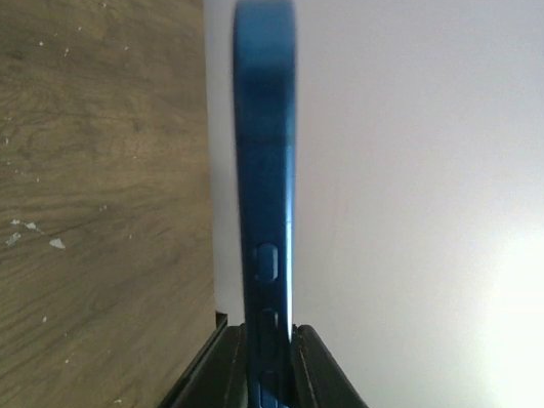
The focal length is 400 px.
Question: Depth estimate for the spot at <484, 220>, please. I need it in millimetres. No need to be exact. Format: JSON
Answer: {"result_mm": 729}

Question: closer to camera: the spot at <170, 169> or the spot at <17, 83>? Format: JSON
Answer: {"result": "spot at <17, 83>"}

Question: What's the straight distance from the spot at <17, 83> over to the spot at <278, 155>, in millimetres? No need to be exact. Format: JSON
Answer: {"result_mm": 352}

